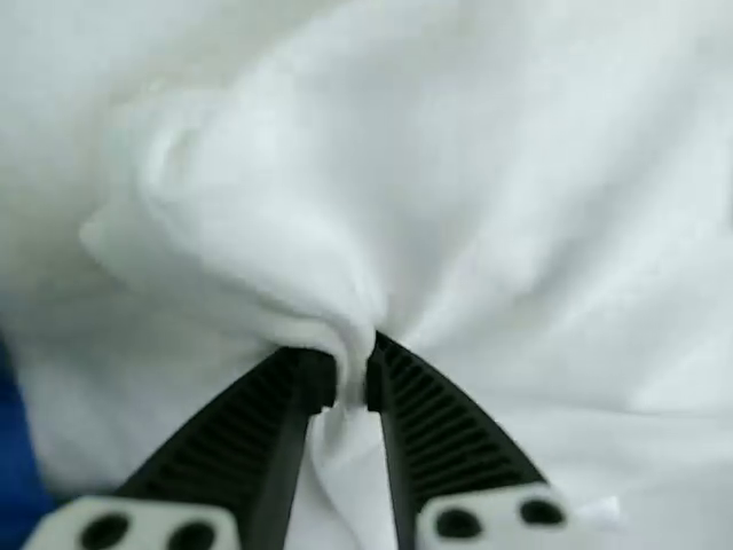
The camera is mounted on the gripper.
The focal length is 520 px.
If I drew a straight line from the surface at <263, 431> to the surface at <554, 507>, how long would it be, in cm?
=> 6.0 centimeters
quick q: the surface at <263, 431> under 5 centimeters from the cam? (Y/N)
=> N
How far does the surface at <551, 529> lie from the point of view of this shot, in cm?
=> 8.3 centimeters
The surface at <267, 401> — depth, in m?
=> 0.124 meters
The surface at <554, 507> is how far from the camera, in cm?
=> 9.3 centimeters
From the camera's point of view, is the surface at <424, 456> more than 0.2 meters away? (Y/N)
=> N
